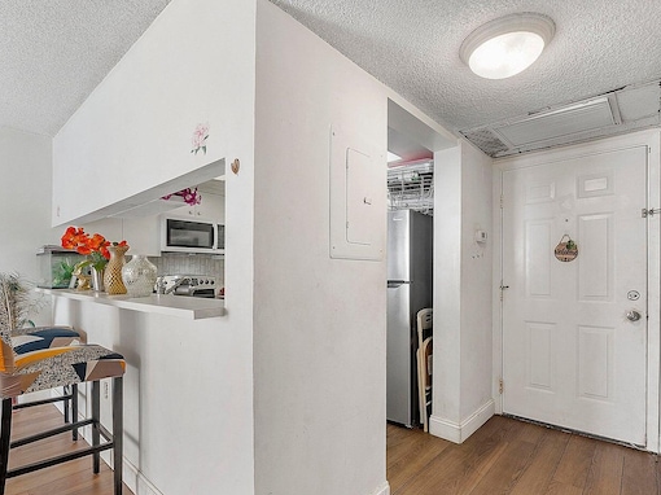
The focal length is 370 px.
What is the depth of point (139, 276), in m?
1.88
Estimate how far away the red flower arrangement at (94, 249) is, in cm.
208.8
